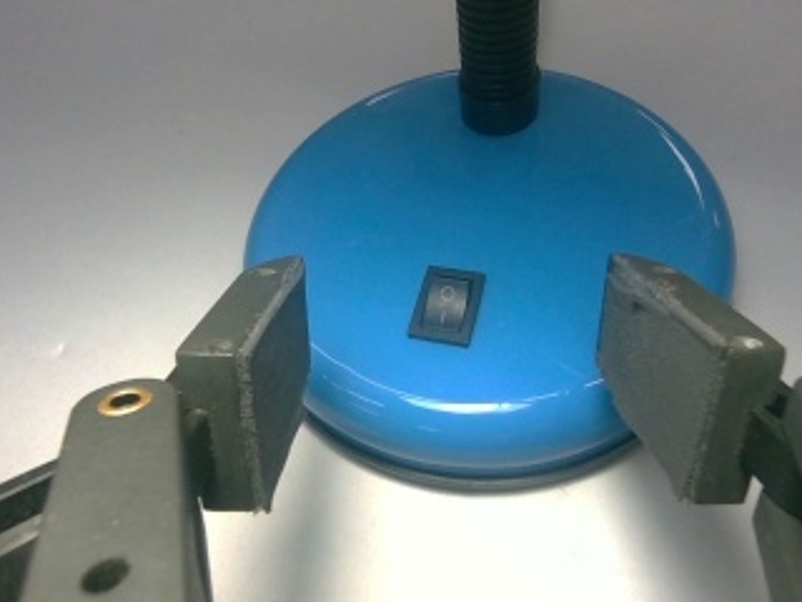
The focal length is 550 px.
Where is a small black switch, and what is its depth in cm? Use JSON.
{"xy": [449, 292], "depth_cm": 13.9}
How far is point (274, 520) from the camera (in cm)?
13.8
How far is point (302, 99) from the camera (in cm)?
23.4
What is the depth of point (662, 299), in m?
0.084
